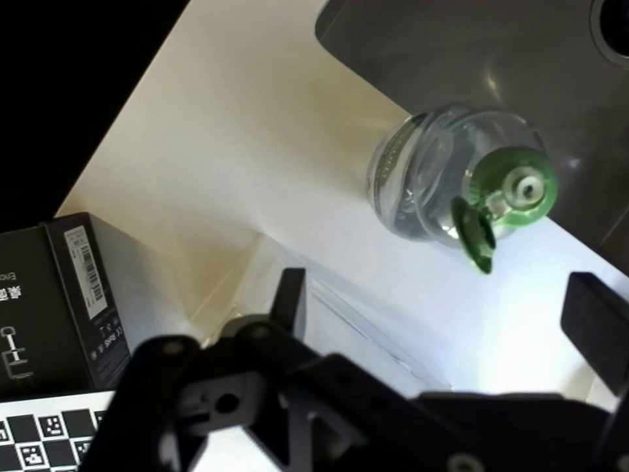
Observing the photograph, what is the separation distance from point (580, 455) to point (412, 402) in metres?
0.03

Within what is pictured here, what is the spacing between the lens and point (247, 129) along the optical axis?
38.0 centimetres

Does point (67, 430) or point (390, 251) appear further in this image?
point (390, 251)

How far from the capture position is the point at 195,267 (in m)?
0.40

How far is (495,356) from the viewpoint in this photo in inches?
16.68

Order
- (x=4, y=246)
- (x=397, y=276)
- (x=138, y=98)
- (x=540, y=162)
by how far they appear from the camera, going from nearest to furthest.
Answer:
(x=540, y=162)
(x=4, y=246)
(x=138, y=98)
(x=397, y=276)

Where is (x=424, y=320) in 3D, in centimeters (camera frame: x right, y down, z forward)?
(9.6, 7.4, 41.4)

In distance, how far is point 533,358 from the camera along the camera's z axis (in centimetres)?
42.5

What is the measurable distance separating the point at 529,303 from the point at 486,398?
35.9 cm

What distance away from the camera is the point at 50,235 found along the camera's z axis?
0.33 meters

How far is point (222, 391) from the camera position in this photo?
0.374 feet

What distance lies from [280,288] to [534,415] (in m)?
0.08

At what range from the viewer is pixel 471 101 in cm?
55.1

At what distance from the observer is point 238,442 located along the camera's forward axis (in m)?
0.44

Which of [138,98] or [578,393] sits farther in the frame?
[578,393]

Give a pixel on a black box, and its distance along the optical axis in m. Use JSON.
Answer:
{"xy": [6, 307], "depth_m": 0.330}

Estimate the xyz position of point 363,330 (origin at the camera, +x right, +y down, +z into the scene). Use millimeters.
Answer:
(42, 81, 408)

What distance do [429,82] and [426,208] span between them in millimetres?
372
